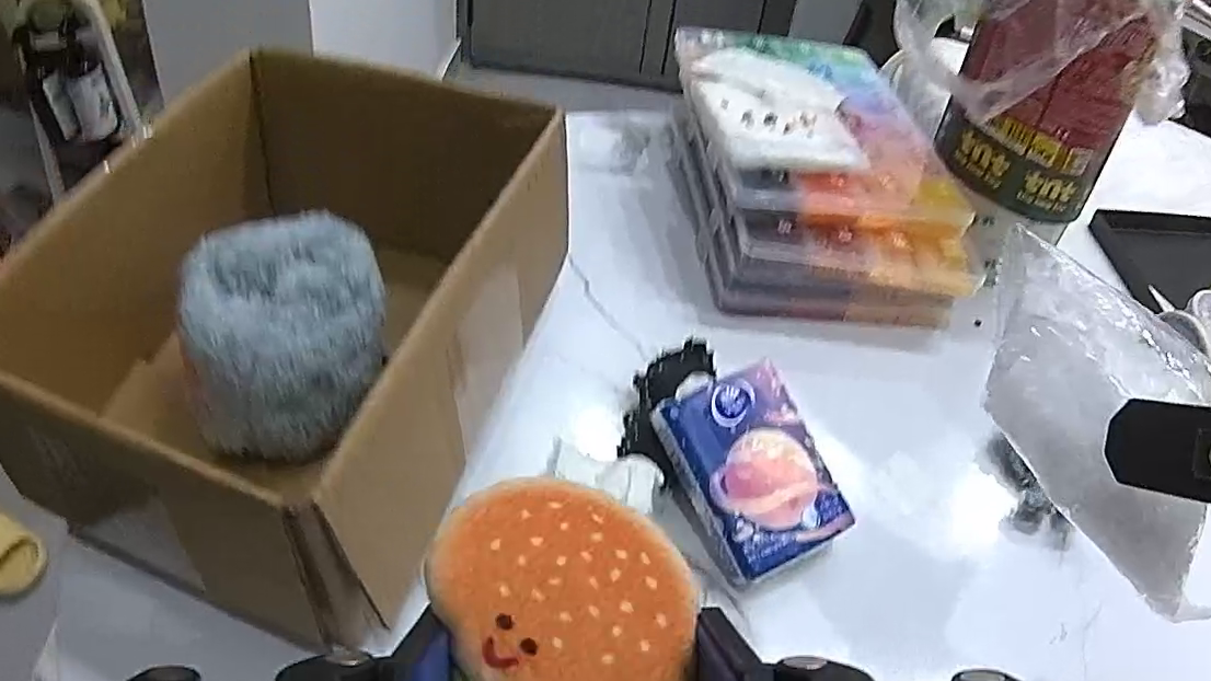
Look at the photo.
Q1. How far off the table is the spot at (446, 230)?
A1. Its height is 26 millimeters.

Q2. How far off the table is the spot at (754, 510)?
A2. It's 25 millimeters up.

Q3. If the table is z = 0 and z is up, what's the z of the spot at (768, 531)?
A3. It's 23 millimeters up.

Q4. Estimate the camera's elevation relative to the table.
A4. The camera is at 266 millimeters.

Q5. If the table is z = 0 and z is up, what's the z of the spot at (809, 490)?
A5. Its height is 25 millimeters.

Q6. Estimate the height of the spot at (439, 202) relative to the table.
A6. Its height is 40 millimeters.

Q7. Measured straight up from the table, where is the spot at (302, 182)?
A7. Its height is 33 millimeters.

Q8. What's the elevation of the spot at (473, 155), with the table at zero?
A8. Its height is 69 millimeters.

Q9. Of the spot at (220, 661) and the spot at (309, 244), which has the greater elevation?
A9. It's the spot at (309, 244).

